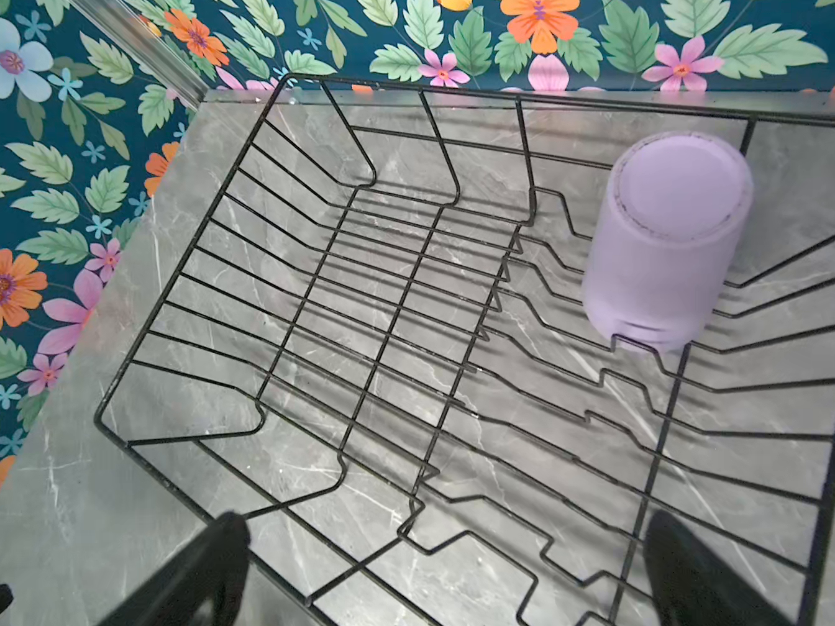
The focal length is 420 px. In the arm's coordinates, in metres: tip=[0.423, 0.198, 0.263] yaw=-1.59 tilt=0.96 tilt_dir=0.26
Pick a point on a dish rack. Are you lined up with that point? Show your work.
Dish rack: at (378, 379)
Where the gripper would land if it went straight down: (560, 509)
Gap right in the image ≈ -0.151 m
Gap up in the image ≈ 0.103 m
Image right, in the arm's axes = (cos(yaw), sin(yaw)) = (cos(-1.59), sin(-1.59)) = (-0.019, -1.000)
Image up, in the arm's axes = (-sin(yaw), cos(yaw)) = (1.000, -0.019)
Move = gap right · image right + gap up · image up = -0.151 · (-0.019, -1.000) + 0.103 · (1.000, -0.019) = (0.106, 0.149) m
Goal = tip + move = (0.423, 0.198) + (0.106, 0.149) = (0.529, 0.347) m
Length of the move = √(0.106² + 0.149²) = 0.183 m
Lined up (within 0.02 m)? 0.183 ≥ 0.02, so no
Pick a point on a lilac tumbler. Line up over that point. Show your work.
Lilac tumbler: at (680, 185)
Where the gripper would land if it went straight down: (560, 509)
Gap right in the image ≈ 0.088 m
Gap up in the image ≈ 0.129 m
Image right, in the arm's axes = (cos(yaw), sin(yaw)) = (cos(-1.59), sin(-1.59)) = (-0.019, -1.000)
Image up, in the arm's axes = (-sin(yaw), cos(yaw)) = (1.000, -0.019)
Move = gap right · image right + gap up · image up = 0.088 · (-0.019, -1.000) + 0.129 · (1.000, -0.019) = (0.127, -0.090) m
Goal = tip + move = (0.423, 0.198) + (0.127, -0.090) = (0.550, 0.108) m
Length of the move = √(0.127² + (-0.090)²) = 0.156 m
Lined up already (within 0.02 m)? 0.156 ≥ 0.02, so no
